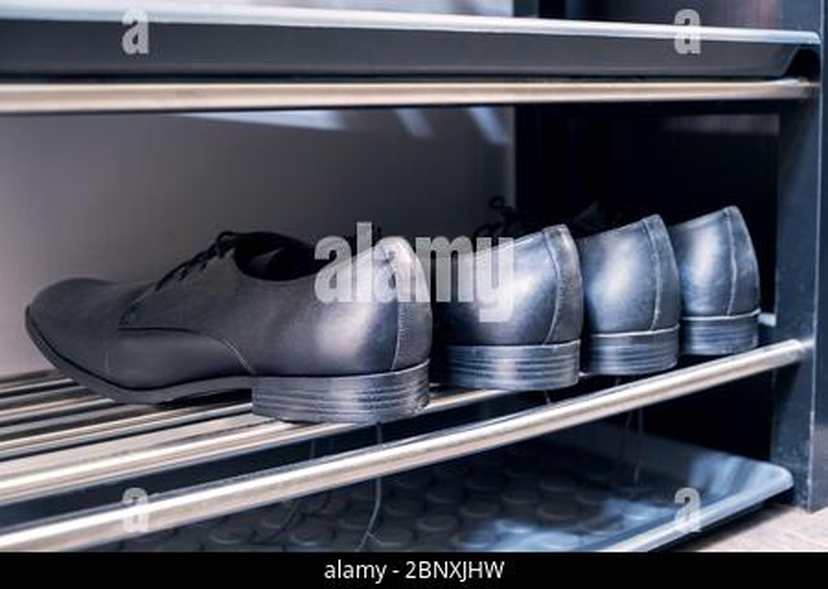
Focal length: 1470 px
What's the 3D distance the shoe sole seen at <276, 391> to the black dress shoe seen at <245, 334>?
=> 4.2 cm
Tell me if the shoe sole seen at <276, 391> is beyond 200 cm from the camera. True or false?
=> false
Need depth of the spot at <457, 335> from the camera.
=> 100.3 cm
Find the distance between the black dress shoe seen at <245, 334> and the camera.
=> 94.4 cm
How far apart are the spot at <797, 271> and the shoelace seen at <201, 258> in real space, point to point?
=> 46.8 cm
